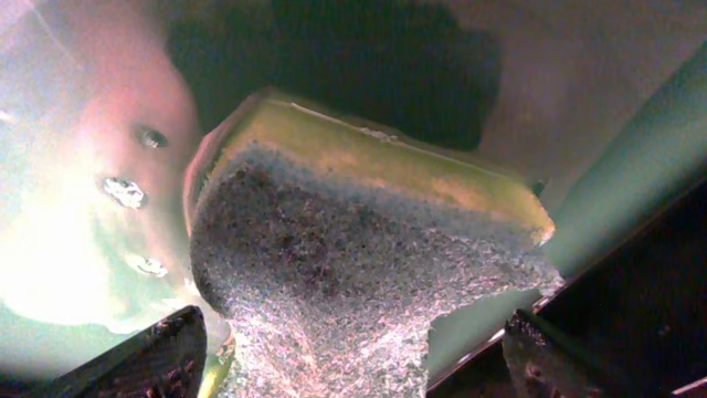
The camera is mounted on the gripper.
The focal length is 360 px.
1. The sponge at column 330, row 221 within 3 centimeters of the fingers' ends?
No.
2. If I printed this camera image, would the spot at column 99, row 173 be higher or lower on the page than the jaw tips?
Higher.
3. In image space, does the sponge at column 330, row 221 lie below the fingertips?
No.
